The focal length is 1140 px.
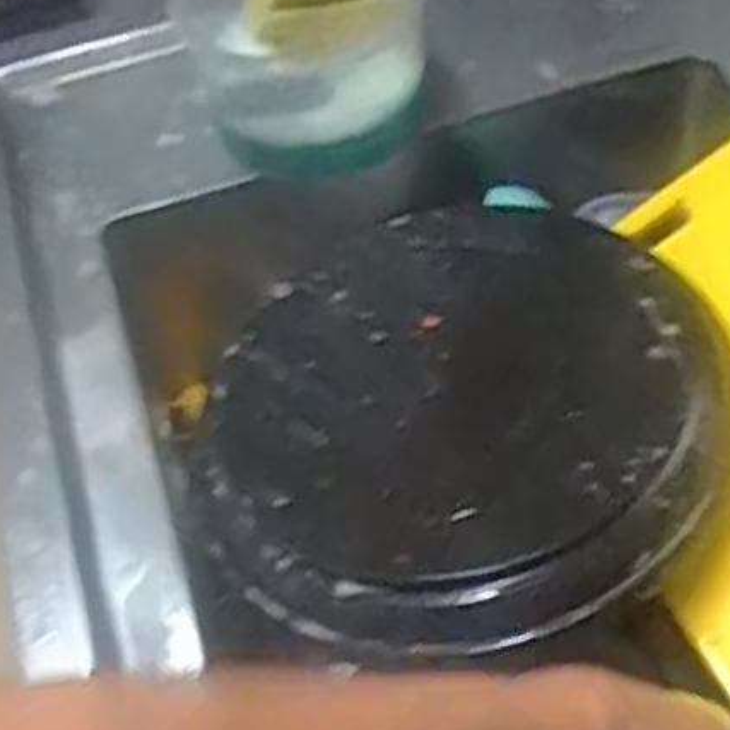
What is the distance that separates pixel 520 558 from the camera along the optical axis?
59.5 centimetres

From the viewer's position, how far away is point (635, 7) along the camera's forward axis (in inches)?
36.99

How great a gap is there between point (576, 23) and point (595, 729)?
2.261 ft

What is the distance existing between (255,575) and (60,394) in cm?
19.7

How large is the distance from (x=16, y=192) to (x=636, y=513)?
50.7 cm

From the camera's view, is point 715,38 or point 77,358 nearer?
point 77,358

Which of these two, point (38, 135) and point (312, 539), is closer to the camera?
point (312, 539)

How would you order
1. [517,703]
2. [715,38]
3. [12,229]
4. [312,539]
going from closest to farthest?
[517,703] < [312,539] < [12,229] < [715,38]

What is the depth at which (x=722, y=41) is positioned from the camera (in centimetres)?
90.2

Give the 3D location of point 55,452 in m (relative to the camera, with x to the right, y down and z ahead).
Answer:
(-0.188, 0.053, 0.711)

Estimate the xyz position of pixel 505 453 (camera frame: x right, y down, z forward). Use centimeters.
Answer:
(7.9, 5.0, 63.7)

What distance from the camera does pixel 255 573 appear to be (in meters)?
0.646

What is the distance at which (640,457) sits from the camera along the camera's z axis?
1.998 feet

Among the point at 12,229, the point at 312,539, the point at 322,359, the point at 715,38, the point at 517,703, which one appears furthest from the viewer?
the point at 715,38

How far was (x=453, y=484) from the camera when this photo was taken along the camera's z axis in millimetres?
629

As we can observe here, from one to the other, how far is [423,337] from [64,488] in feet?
0.772

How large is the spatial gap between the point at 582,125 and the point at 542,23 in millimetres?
95

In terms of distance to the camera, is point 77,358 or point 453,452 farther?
point 77,358

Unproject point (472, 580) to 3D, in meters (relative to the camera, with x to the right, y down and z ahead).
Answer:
(0.056, 0.113, 0.594)

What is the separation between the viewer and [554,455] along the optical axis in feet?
2.051

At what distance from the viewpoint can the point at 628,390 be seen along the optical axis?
64.4 centimetres

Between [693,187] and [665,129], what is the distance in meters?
0.146

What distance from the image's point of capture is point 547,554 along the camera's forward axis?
1.958 ft
